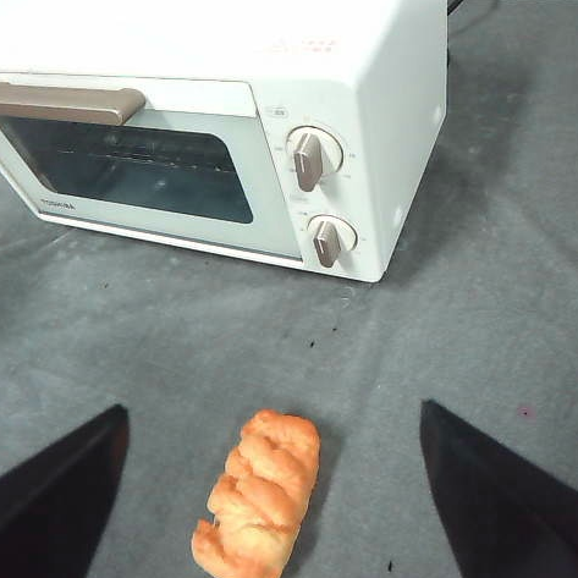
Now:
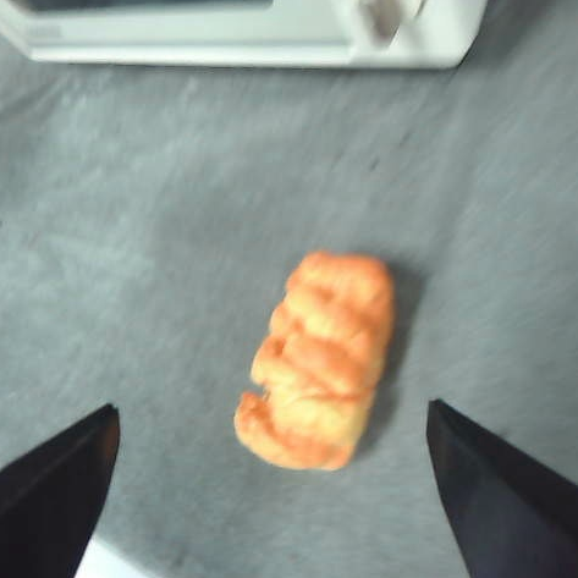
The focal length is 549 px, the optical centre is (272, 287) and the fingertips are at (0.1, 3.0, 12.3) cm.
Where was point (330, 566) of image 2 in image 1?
out of view
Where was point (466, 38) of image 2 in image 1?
[382, 268]
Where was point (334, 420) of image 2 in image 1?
[271, 546]
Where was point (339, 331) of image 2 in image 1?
[280, 473]
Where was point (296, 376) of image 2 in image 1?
[245, 508]
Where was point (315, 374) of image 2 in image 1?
[260, 507]
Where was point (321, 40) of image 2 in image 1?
[283, 253]
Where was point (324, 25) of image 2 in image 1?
[286, 243]
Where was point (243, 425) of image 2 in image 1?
[198, 546]
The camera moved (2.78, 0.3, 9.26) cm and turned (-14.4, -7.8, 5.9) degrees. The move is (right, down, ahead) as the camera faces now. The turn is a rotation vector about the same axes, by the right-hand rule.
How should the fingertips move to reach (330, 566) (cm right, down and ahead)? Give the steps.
Same point in image 1: out of view, so can't triangulate
Depth ≈ 25.2 cm
Right of the camera = (x - centre x) · depth / focal length = (330 - 272) · 25.2 / 549 = 2.7 cm
Down from the camera = (y - centre y) · depth / focal length = (566 - 287) · 25.2 / 549 = 12.8 cm
From the fingertips = (right, down, depth) - fingertips = (2.7, 12.8, 25.2) - (0.1, 3.0, 12.3) = (2.6, 9.8, 12.9) cm
Would closing now pinch that exact spot? no
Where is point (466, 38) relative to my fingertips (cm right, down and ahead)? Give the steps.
Same point in image 1: (382, 268)
Lens distortion: small
With the camera's turn undone = (382, 268) rotated by (14.4, 7.8, -5.9) degrees = (459, 106)
Shift in y = 106 - 38 = 68 px
Pixels from centre = 106 - 287 = -181 px
Depth = (focal length · move down - pixels from centre · move ahead) / shift = (549 · 0.3 - (-181) · 9.26) / 68 = (164.7 - (-1676.06)) / 68 = 1840.76 / 68 = 27.1 cm
Right of the camera = (x - centre x) · depth / focal length = (466 - 272) · 27.1 / 549 = 9.6 cm
Down from the camera = (y - centre y) · depth / focal length = (38 - 287) · 27.1 / 549 = -12.3 cm
From the fingertips = (right, down, depth) - fingertips = (9.6, -12.3, 27.1) - (0.1, 3.0, 12.3) = (9.5, -15.3, 14.8) cm
Would closing now pinch that exact spot? no
